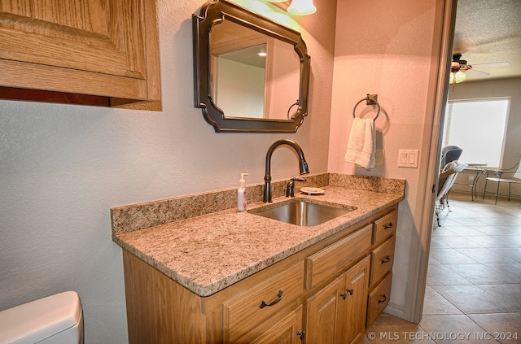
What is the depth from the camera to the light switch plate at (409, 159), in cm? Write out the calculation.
Opposite edges: (397, 158), (418, 158)
Real span parallel to the image plane ≈ 13.6 cm
Apparent span = 418 - 397 = 21 px
Focal length ≈ 270 px
Distance = focal length · real span / apparent span = 270 · 13.6 / 21 = 174.9 cm
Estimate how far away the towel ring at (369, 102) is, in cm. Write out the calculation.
Opposite edges: (352, 108), (380, 108)
Real span parallel to the image plane ≈ 19.1 cm
Apparent span = 380 - 352 = 28 px
Distance = focal length · real span / apparent span = 270 · 19.1 / 28 = 184.2 cm
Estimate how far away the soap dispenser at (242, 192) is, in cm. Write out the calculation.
Opposite edges: (243, 173), (241, 211)
Real span parallel to the image plane ≈ 19.0 cm
Apparent span = √((243 - 241)² + (211 - 173)²) = 38 px
Distance = focal length · real span / apparent span = 270 · 19.0 / 38 = 135.0 cm
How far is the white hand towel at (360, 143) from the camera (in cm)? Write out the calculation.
Opposite edges: (369, 118), (365, 168)
Real span parallel to the image plane ≈ 34.5 cm
Apparent span = √((369 - 365)² + (168 - 118)²) = 50 px
Distance = focal length · real span / apparent span = 270 · 34.5 / 50 = 186.3 cm
